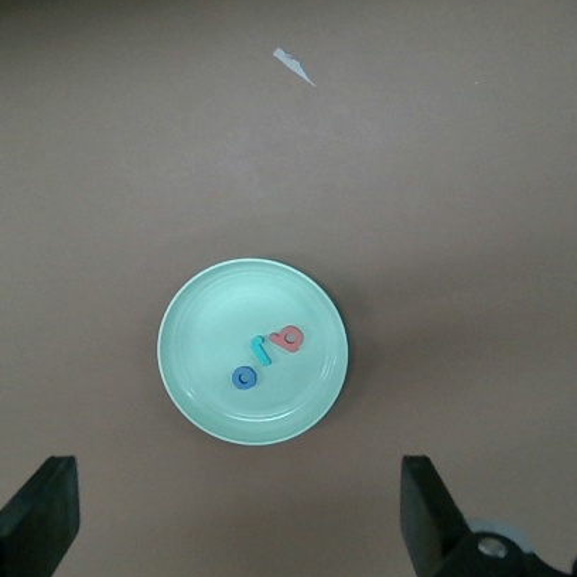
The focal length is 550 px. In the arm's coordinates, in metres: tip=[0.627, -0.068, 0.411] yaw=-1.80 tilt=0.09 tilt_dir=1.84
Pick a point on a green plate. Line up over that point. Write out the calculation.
Green plate: at (253, 352)
Going straight down, the gripper lands at: (296, 271)
Gap right in the picture ≈ -0.047 m
Gap up in the picture ≈ -0.089 m
Picture right, in the arm's axes = (cos(yaw), sin(yaw)) = (cos(-1.80), sin(-1.80)) = (-0.227, -0.974)
Picture up, in the arm's axes = (-sin(yaw), cos(yaw)) = (0.974, -0.227)
Move = gap right × picture right + gap up × picture up = -0.047 × (-0.227, -0.974) + (-0.089) × (0.974, -0.227) = (-0.076, 0.066) m
New position = tip + move = (0.627, -0.068) + (-0.076, 0.066) = (0.551, -0.002) m
Distance to move = √((-0.076)² + 0.066²) = 0.101 m
Lined up before moving (within 0.02 m)? 0.101 ≥ 0.02, so no
